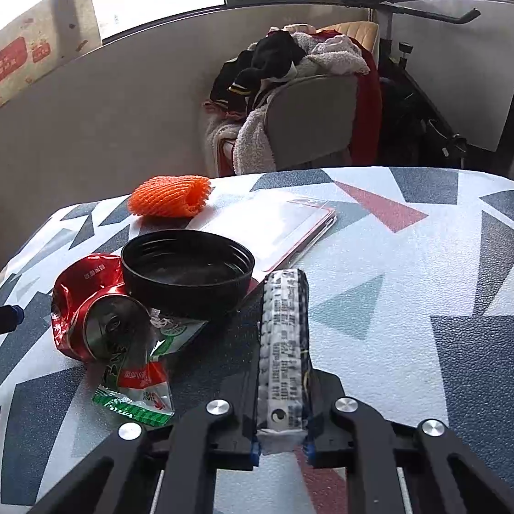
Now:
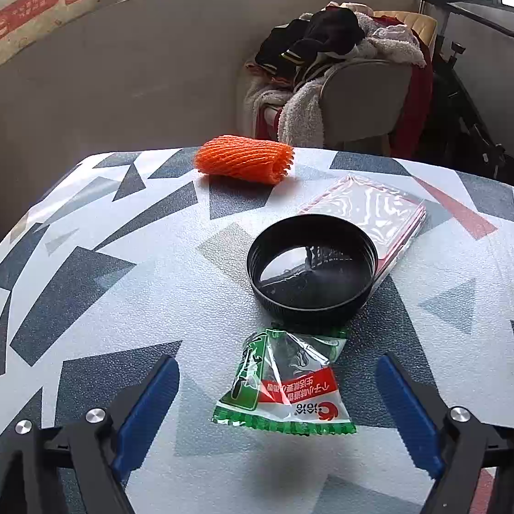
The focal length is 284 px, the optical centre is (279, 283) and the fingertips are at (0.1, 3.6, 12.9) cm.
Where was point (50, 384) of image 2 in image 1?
[6, 404]
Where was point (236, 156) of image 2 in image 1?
[156, 196]
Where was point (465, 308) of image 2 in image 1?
[362, 310]
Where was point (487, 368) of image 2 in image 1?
[385, 378]
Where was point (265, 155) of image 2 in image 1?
[178, 190]
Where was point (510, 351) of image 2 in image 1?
[425, 354]
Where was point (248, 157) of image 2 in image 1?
[164, 194]
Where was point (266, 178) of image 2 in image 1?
[182, 212]
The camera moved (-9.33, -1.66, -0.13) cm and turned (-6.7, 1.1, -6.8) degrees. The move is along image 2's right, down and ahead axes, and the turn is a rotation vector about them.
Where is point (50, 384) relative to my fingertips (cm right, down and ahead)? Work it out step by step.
Match in image 1: (6, 404)
Lens distortion: too large to triangulate
Depth by eye ≈ 16.3 cm
Right of the camera ≈ -18.7 cm
Down from the camera ≈ 8.3 cm
From the fingertips = (right, down, depth) - fingertips = (-18.7, 8.3, 16.3) - (0.1, 3.6, 12.9) = (-18.8, 4.7, 3.4) cm
Between the fingers? no
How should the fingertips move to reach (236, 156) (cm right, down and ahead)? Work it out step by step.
Match in image 1: (156, 196)
Lens distortion: too large to triangulate
Depth by eye ≈ 29.9 cm
Right of the camera ≈ -4.9 cm
Down from the camera ≈ -14.5 cm
From the fingertips = (right, down, depth) - fingertips = (-4.9, -14.5, 29.9) - (0.1, 3.6, 12.9) = (-5.0, -18.1, 17.0) cm
Between the fingers? no
